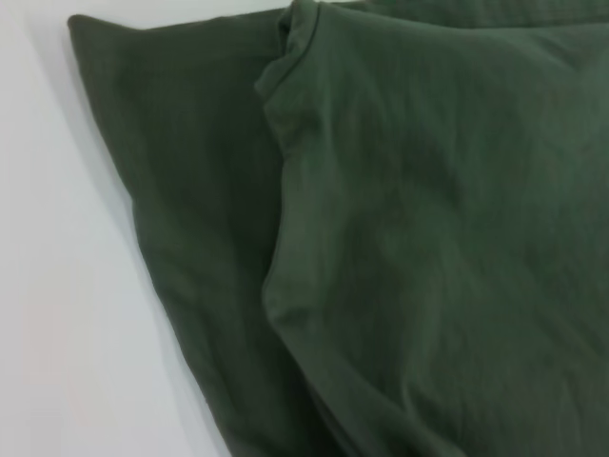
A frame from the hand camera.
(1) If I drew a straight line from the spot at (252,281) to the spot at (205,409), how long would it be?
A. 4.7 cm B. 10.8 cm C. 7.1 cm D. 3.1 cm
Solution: A
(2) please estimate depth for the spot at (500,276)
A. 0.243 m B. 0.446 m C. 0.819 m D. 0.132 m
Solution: A
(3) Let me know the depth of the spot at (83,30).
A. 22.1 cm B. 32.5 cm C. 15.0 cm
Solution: A
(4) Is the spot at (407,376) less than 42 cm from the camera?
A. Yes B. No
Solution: A
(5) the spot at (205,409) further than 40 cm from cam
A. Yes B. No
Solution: B
